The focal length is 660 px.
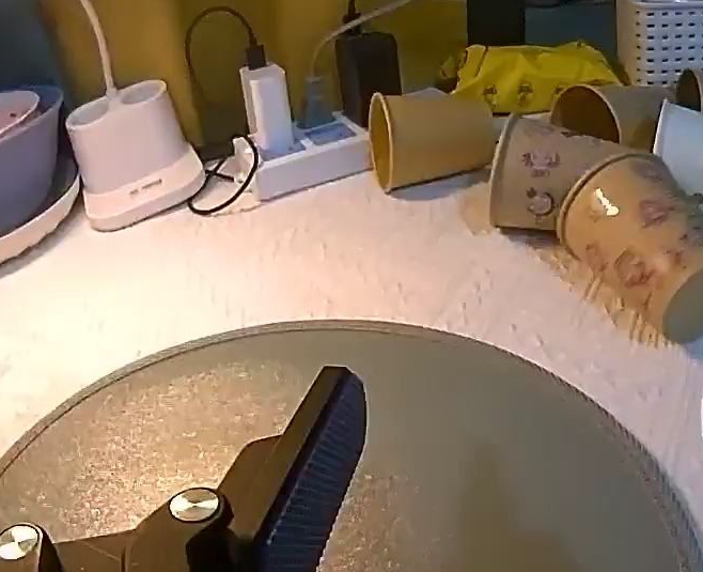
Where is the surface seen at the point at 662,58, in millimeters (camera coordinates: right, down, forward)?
(227, -169, 427)

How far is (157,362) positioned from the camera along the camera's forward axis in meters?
0.35

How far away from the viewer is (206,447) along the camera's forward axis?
0.29 meters

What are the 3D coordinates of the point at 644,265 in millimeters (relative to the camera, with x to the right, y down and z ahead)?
(131, -8, 276)

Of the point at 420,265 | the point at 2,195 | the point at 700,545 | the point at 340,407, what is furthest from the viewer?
the point at 2,195

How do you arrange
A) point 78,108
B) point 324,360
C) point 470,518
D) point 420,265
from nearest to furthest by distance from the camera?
1. point 470,518
2. point 324,360
3. point 420,265
4. point 78,108

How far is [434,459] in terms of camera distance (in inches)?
10.41

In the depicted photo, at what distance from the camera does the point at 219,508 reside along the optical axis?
0.08 meters

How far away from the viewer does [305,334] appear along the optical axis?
0.35m

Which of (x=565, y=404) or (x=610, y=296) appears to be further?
(x=610, y=296)

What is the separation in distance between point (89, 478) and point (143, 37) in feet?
1.14

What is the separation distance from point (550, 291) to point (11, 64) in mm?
480

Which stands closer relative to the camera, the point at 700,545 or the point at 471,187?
the point at 700,545

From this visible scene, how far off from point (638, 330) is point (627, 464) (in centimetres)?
8.6

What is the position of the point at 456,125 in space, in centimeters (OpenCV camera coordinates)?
(7.1, -11.0, 43.9)

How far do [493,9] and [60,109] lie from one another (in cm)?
37.0

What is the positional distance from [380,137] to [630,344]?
0.841 ft

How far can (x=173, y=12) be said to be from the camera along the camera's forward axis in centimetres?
47.6

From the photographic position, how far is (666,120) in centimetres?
34.4

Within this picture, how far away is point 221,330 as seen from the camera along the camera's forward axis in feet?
1.20

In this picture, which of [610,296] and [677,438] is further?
[610,296]

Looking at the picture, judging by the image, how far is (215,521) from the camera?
80mm

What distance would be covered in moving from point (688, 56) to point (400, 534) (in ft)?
1.30
